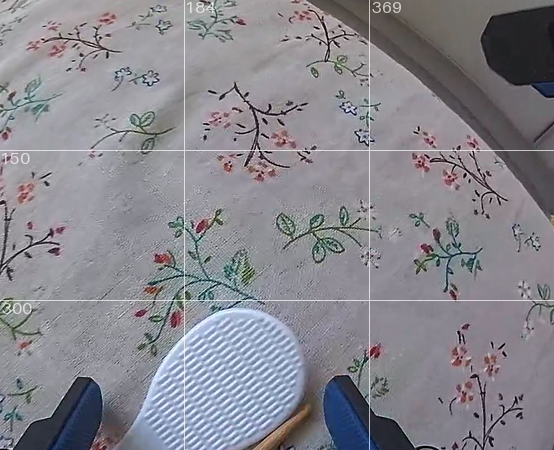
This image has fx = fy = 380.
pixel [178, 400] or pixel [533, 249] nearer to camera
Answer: It's pixel [178, 400].
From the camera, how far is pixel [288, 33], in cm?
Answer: Roughly 20.3 centimeters.
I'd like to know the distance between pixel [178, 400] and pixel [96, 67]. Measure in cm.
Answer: Estimated: 16.4 centimeters.
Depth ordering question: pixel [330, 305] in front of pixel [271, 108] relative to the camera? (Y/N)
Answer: Y
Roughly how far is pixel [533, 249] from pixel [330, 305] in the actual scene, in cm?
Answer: Around 13.2 centimeters.
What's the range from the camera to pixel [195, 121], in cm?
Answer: Pixel [195, 121] sits about 16.5 centimeters away.
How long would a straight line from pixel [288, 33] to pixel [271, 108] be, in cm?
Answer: It's about 6.4 centimeters.
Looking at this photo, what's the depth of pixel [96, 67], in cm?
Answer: 17.0 centimeters or so.
